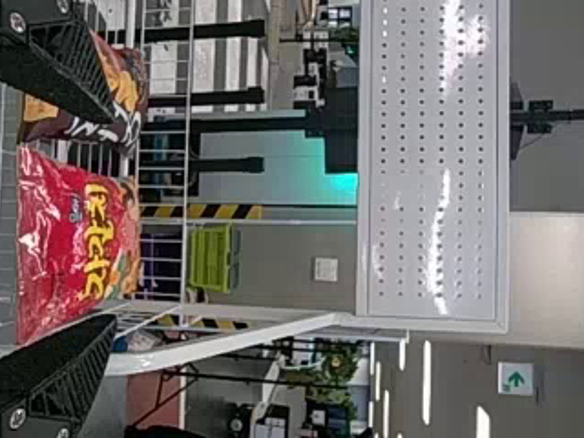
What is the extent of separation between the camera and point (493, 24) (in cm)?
54.0

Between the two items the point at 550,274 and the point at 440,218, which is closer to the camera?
the point at 440,218

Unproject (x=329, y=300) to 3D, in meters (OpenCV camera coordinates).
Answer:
(0.202, 0.448, 2.205)

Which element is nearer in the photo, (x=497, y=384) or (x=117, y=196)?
(x=117, y=196)

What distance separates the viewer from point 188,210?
7.571 ft

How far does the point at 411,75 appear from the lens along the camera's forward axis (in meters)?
0.543

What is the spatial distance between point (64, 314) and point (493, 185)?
1.726 feet

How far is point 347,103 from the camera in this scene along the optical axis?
5.080 ft

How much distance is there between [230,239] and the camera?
6.546ft

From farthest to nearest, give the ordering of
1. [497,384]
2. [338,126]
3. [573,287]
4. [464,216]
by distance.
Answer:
[497,384]
[573,287]
[338,126]
[464,216]

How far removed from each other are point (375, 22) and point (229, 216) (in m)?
1.798

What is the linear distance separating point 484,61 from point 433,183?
0.583ft

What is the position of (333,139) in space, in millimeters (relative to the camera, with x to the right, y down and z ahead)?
(154, -304, 1526)

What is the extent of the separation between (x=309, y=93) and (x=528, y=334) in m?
8.252

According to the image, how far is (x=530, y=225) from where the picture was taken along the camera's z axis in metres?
2.109

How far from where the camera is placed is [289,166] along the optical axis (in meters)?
2.305

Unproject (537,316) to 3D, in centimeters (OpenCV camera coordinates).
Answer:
(125.4, 50.1, 209.0)

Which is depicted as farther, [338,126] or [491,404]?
[491,404]

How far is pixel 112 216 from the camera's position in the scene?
17.52 inches

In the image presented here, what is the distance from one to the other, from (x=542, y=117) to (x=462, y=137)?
41.84 inches

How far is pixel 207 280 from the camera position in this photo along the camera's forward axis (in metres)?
1.962

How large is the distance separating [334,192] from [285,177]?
0.297 metres

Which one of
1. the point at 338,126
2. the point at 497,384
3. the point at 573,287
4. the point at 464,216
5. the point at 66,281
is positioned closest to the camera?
the point at 66,281
